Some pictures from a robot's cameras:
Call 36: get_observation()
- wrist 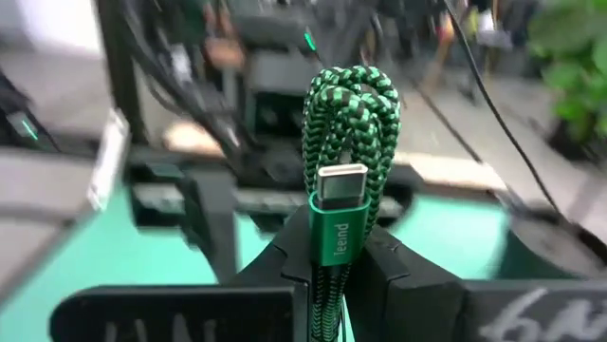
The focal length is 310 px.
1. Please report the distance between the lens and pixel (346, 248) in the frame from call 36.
7.3 cm from the camera.
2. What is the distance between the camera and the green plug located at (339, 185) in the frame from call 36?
Estimated at 6.7 cm.
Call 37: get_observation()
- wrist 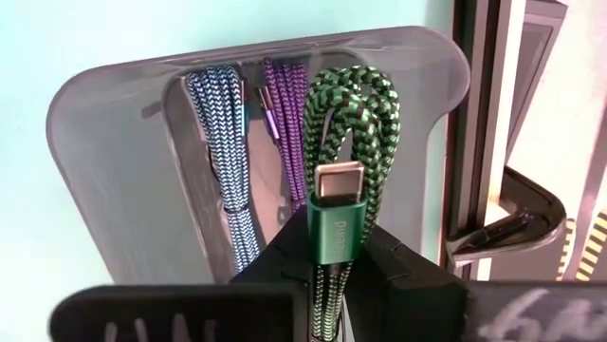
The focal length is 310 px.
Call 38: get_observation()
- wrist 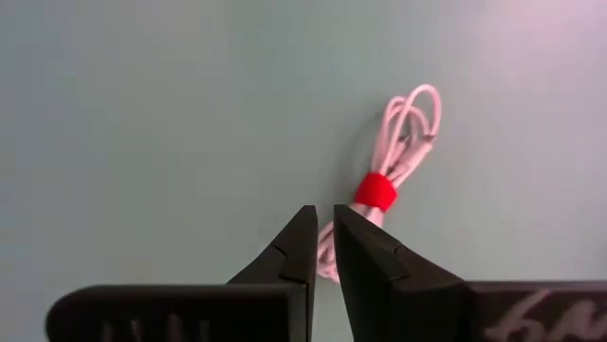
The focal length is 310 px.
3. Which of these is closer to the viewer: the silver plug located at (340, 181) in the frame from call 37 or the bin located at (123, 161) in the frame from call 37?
The silver plug.
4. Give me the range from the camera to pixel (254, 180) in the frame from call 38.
Roughly 17.8 cm.
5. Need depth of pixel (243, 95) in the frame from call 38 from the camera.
Depth: 18.9 cm.
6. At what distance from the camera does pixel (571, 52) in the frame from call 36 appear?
About 26.3 cm from the camera.
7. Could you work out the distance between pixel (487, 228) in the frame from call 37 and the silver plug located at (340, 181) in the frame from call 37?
18.1 cm or so.
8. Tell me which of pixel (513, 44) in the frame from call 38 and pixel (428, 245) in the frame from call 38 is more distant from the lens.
I'd go with pixel (513, 44) in the frame from call 38.
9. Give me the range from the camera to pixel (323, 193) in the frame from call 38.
18.1 cm from the camera.
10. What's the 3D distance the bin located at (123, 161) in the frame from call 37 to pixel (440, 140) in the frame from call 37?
About 19.6 cm.
